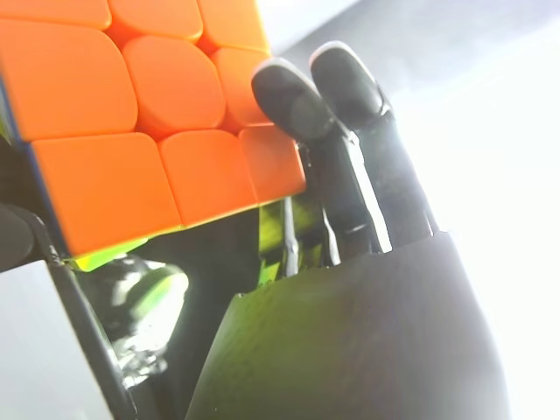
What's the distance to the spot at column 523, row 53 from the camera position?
272 mm
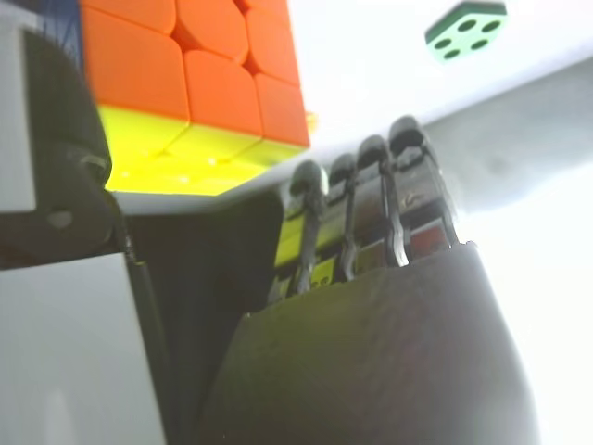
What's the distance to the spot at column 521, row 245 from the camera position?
373 mm
